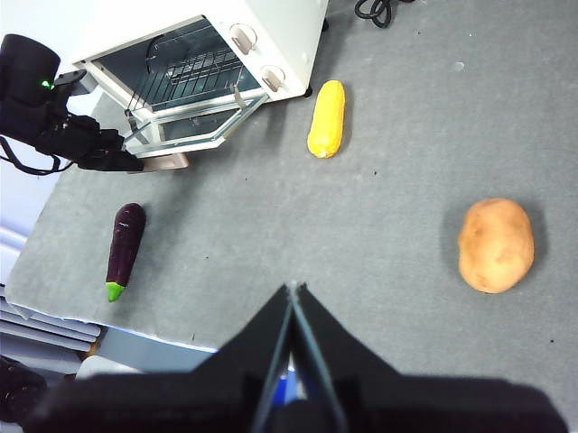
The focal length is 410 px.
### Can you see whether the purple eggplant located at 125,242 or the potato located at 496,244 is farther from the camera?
Farther: the purple eggplant

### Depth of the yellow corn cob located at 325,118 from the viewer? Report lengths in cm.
It's about 56.2 cm away.

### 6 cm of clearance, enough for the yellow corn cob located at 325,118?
Yes

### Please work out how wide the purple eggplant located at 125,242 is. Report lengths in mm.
Close to 41 mm.

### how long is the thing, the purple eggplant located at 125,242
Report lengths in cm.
16.3 cm, roughly.

